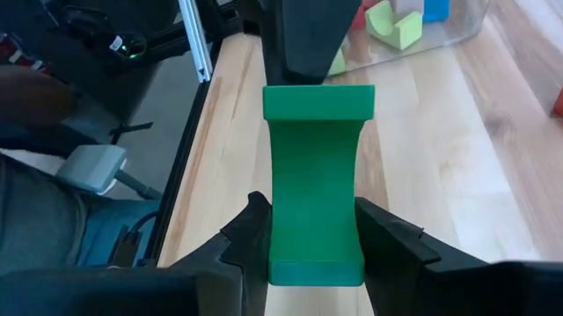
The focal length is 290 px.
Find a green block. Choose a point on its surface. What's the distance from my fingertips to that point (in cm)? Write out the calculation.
Where the fingertips would meet: pixel (314, 206), depth ≈ 10.9 cm
Green block: pixel (315, 114), depth ≈ 8.5 cm
Forward = object depth − fingertip depth = 8.5 − 10.9 = -2.4 cm
Right of the fingertips ≈ -0.2 cm
Down from the fingertips ≈ -3.2 cm
Straight-line distance = √(forward² + right² + down²) = √((-2.4)² + (-0.2)² + (-3.2)²) = 4.0 cm
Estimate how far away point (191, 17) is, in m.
0.435
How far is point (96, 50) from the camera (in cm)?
54.7
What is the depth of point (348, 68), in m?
0.343
